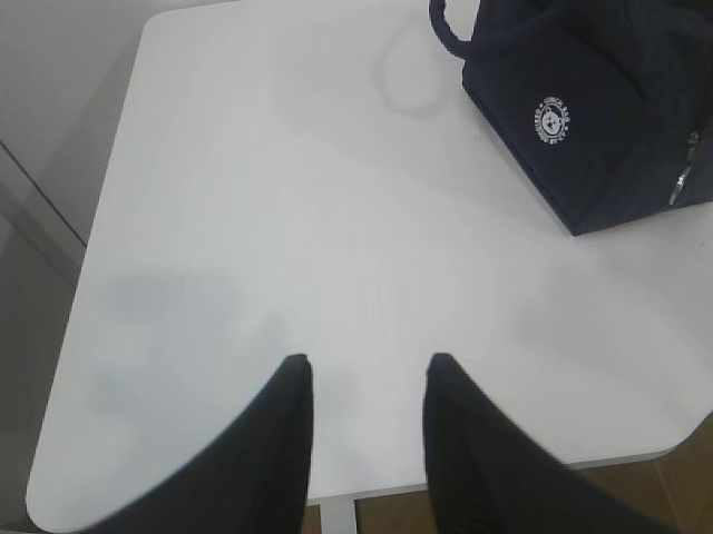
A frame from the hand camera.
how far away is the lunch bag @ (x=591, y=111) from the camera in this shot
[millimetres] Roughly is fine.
I'd estimate 373 mm.

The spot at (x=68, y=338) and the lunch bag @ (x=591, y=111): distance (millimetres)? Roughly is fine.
Somewhere around 423 mm.

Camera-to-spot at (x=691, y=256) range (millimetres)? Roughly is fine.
Roughly 403 mm.

